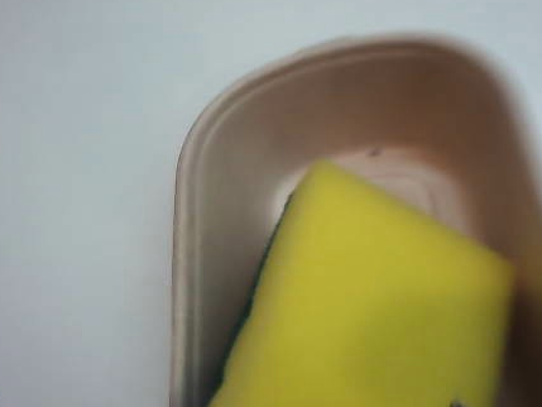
- Quick one: depth of the sponge located at (365, 336)?
- 15.3cm
- distance camera the spot at pixel (287, 321)
- 15.6cm
- which of the spot at pixel (369, 29) and the spot at pixel (324, 374) does the camera see from farther away
- The spot at pixel (369, 29)
- Depth estimate for the spot at pixel (183, 339), please.
- 17.5cm
- For this image, determine the depth of the spot at pixel (37, 85).
- 33.6cm
- which of the spot at pixel (192, 215) and the spot at pixel (475, 363) does the camera see from farther away
- The spot at pixel (192, 215)
- Kindly provide the distance between the sponge located at (365, 336) and the spot at pixel (37, 85).
- 26.5cm
